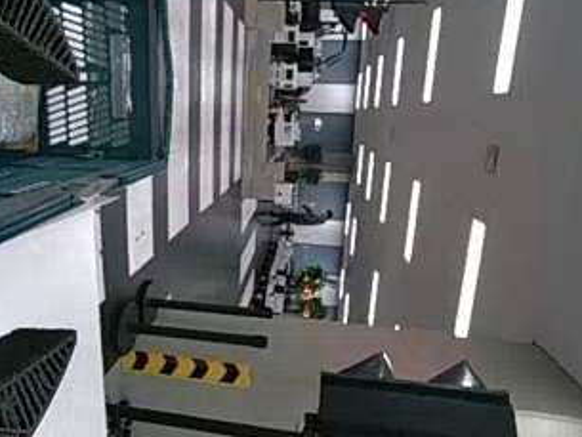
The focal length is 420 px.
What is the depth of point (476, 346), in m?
2.78
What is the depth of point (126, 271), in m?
2.55
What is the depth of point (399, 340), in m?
2.84
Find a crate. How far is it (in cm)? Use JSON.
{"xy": [121, 14], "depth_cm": 43.9}
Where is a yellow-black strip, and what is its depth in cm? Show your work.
Pixel: (145, 363)
Opposite edges: (123, 360), (249, 376)
Span in the image = √((249 - 123)² + (376 - 360)²) = 127 px
Physical span ≈ 79.0 cm
Distance from the camera = focal length × physical span / span in the image = 420 × 79.0 / 127 = 261.3 cm
